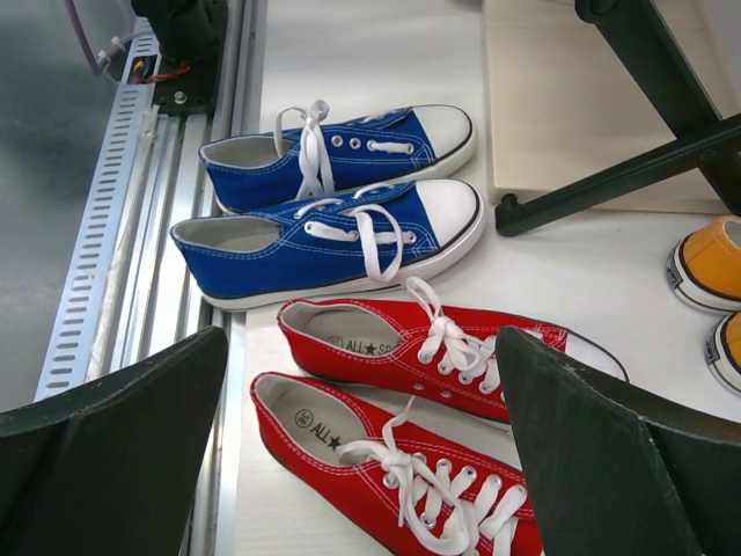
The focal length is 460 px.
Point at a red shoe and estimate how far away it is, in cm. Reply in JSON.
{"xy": [425, 495], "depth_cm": 27.1}
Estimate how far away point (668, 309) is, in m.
0.373
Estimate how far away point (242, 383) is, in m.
0.364
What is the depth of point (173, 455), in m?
0.110
